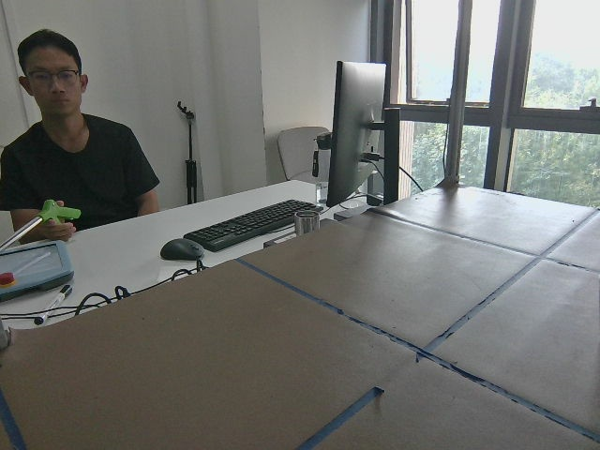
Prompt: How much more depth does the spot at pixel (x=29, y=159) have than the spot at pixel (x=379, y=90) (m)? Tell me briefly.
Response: 0.183 m more distance.

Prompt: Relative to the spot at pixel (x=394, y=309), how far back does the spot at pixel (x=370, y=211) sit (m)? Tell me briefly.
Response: Estimated 0.425 m.

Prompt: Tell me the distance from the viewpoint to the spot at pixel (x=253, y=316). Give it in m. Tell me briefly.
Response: Looks like 0.624 m.

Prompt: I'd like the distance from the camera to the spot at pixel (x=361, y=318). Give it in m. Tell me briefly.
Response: 0.611 m from the camera.

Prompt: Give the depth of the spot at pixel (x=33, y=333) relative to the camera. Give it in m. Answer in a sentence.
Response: The camera is 0.597 m from the spot at pixel (x=33, y=333).

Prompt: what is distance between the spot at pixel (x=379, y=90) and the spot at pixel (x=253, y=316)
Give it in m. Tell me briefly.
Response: About 0.759 m.

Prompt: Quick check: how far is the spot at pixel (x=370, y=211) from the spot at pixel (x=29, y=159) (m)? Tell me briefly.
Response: Just about 1.043 m.

